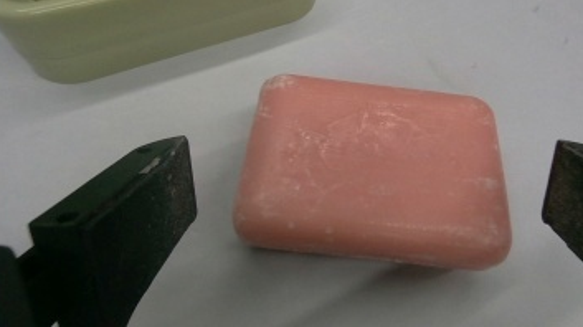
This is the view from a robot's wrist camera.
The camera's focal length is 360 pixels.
- Moving the pale green soap dish seen at (106, 0) which way, left or right, would make it more off-centre in the picture?
= left
- If only the right half of the picture were kept, would the part of the pale green soap dish seen at (106, 0) be cropped out?
= yes
